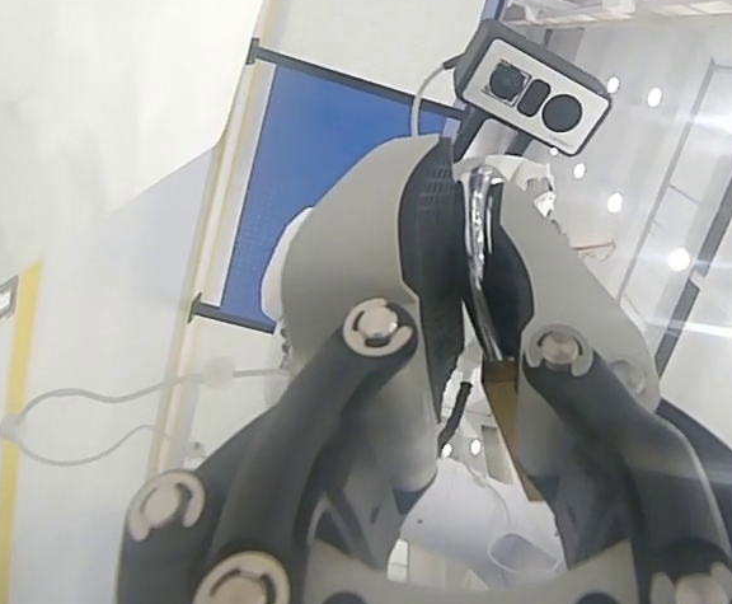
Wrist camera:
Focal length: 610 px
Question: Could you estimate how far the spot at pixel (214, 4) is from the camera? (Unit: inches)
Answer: 20.7 in.

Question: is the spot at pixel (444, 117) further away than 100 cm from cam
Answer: Yes.

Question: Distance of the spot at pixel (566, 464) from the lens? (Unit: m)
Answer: 0.084 m.

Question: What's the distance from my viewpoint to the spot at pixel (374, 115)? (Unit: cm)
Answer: 308.7 cm.

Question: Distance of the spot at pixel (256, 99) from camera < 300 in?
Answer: Yes.

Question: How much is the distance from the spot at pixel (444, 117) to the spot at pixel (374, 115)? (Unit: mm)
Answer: 361 mm.

